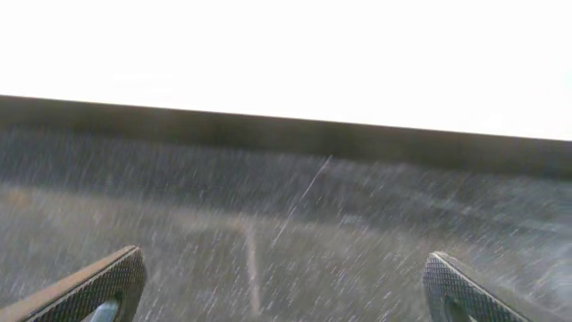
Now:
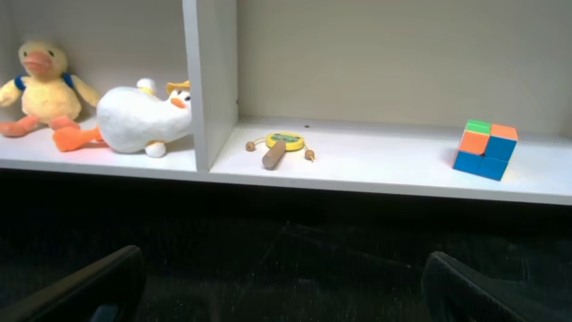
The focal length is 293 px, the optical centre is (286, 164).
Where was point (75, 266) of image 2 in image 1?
[113, 194]
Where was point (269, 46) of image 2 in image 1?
out of view
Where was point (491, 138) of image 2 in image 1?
out of view
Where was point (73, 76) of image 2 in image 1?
out of view
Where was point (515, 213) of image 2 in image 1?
out of view
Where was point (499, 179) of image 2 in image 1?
out of view
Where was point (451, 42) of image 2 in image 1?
out of view
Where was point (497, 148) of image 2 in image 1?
out of view
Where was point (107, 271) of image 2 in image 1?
on the gripper
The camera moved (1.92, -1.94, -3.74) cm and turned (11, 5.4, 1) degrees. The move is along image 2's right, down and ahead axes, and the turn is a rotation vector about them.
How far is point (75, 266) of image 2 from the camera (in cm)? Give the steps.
Match in image 1: (113, 194)
Lens distortion: small
Without the rotation = (113, 194) rotated by (-11, -5.4, -1) degrees = (66, 260)
Disparity in x = 66 - 75 = -9 px, too small to triangulate
Depth by eye ≈ 32.0 cm
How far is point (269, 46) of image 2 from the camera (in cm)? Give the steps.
Match in image 1: out of view, so can't triangulate
Depth by eye ≈ 47.0 cm
